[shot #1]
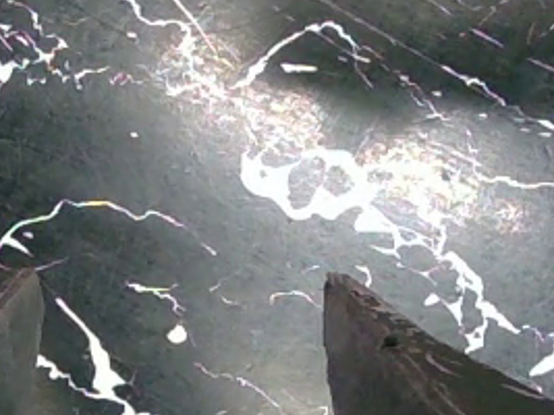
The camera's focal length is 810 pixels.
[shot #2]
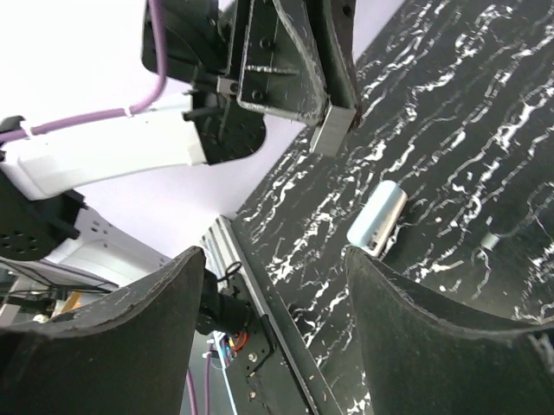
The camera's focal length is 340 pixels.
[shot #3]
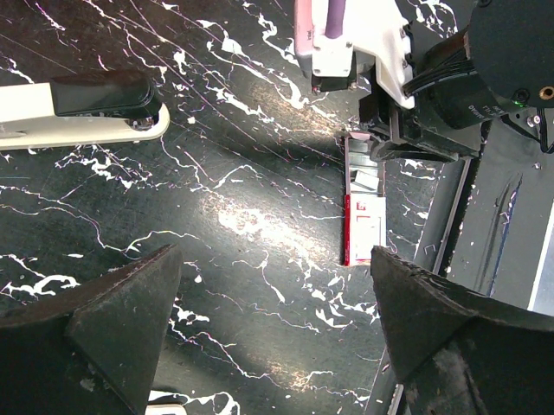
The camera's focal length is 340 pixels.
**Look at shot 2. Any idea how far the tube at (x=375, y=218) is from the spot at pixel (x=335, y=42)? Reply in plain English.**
Straight-line distance, the tube at (x=375, y=218) to the spot at pixel (x=335, y=42): 31.4 cm.

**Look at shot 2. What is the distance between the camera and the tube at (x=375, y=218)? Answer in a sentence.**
The camera is separated from the tube at (x=375, y=218) by 45.6 cm.

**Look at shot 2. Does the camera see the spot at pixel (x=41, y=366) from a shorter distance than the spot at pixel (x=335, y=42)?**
yes

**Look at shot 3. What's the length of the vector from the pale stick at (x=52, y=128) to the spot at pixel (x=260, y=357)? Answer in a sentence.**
The estimated distance from the spot at pixel (x=260, y=357) to the pale stick at (x=52, y=128) is 24.8 cm.

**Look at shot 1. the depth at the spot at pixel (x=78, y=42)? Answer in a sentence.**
From the look of it, the spot at pixel (x=78, y=42) is 23.7 cm from the camera.

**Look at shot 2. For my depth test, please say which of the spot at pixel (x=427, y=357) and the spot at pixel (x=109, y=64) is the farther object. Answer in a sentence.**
For the spot at pixel (x=427, y=357) versus the spot at pixel (x=109, y=64), the deeper object is the spot at pixel (x=109, y=64).

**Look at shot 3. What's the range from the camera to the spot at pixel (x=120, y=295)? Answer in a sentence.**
The distance from the camera to the spot at pixel (x=120, y=295) is 9.3 cm.

